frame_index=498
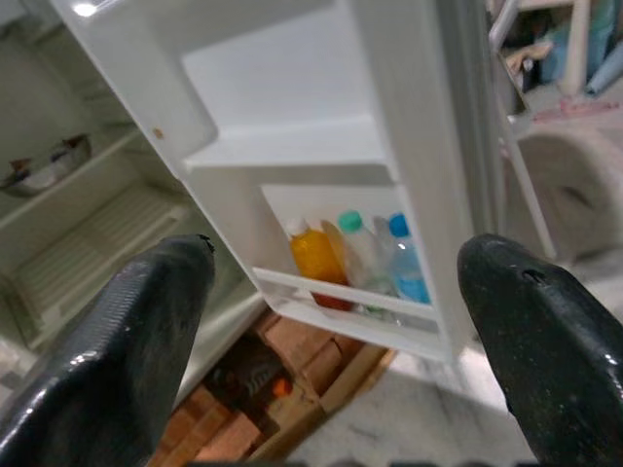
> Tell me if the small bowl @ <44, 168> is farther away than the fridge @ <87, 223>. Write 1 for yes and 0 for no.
0
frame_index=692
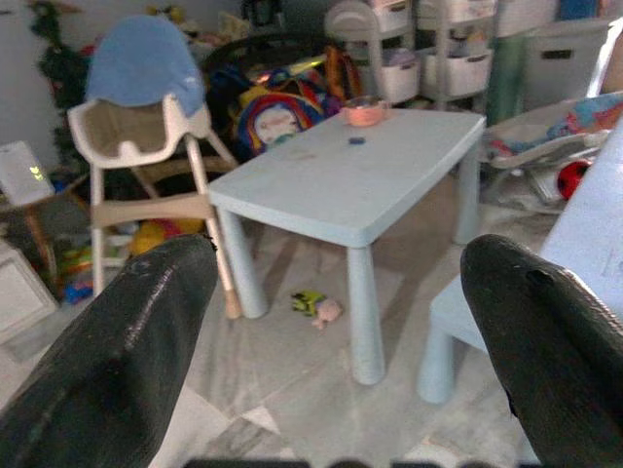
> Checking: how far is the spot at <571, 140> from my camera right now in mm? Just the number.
1323
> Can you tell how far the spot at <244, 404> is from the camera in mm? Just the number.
974
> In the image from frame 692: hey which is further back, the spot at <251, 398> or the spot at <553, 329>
spot at <251, 398>
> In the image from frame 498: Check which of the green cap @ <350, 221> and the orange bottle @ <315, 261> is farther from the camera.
orange bottle
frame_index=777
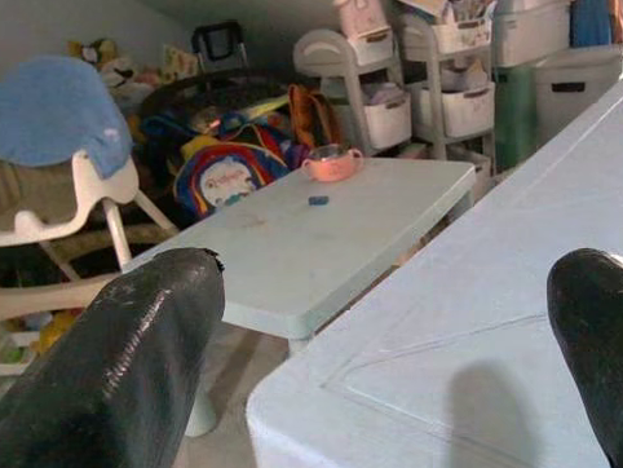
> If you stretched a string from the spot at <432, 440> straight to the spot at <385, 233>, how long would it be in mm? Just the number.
817
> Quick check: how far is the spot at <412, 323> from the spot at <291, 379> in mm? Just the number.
63
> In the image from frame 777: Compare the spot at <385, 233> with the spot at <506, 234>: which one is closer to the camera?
spot at <506, 234>
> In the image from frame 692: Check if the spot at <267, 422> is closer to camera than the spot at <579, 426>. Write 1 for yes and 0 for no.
0
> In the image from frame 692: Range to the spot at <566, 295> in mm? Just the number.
67
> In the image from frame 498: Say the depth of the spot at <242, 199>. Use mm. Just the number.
641
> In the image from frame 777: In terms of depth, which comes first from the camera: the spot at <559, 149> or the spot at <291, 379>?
spot at <291, 379>
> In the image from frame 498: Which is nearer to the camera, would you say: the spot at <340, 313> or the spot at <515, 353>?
spot at <515, 353>
